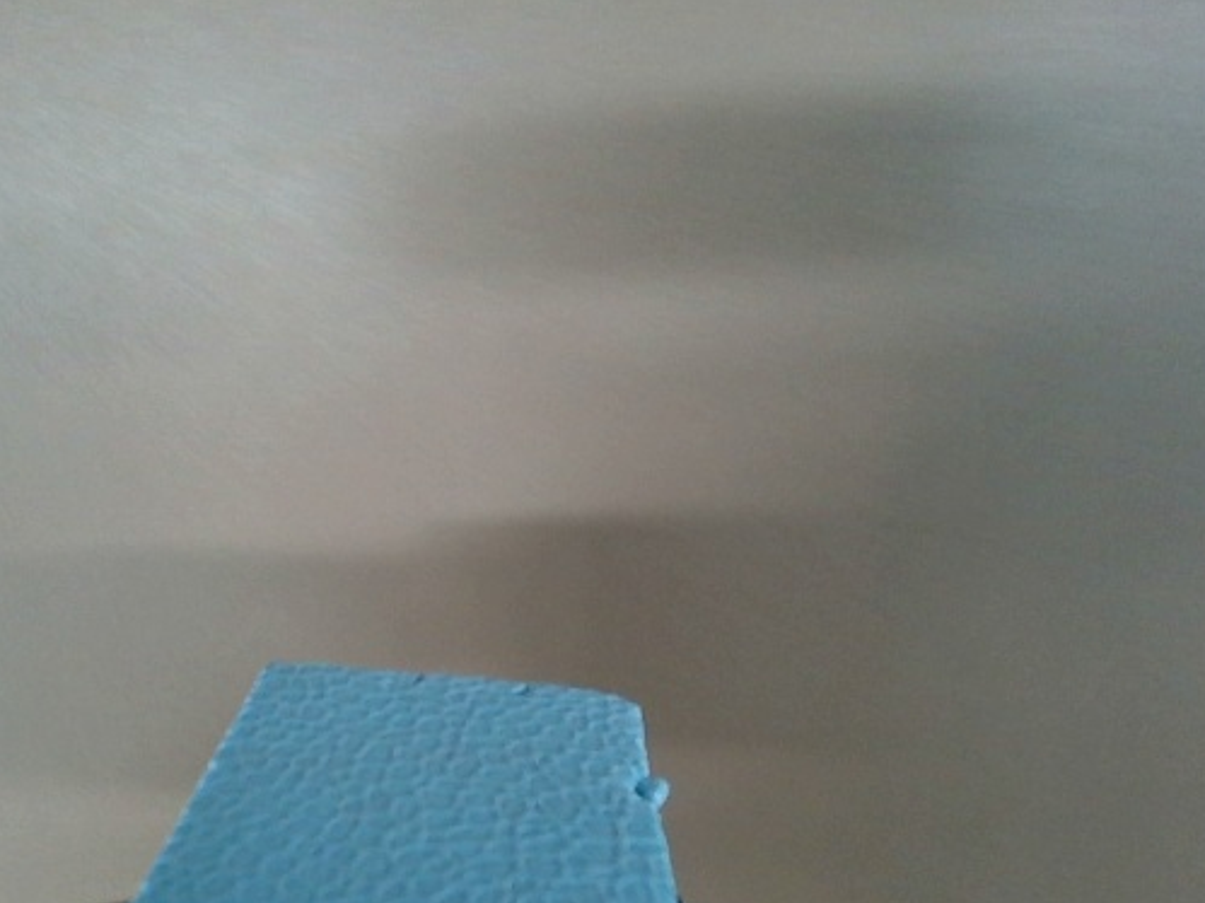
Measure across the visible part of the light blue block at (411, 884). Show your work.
Real size: about 5.9 cm
Edges: (143, 884), (672, 884)
Apparent size = 672 - 143 = 529 px
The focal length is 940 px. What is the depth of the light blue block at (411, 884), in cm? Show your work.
Distance from the camera = focal length * real size / apparent size = 940 * 5.9 / 529 = 10.5 cm
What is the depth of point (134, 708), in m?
0.231
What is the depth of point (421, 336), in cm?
19.8
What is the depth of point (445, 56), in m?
0.179
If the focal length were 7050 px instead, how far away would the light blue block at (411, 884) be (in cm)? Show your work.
Distance from the camera = focal length * real size / apparent size = 7050 * 5.9 / 529 = 78.6 cm
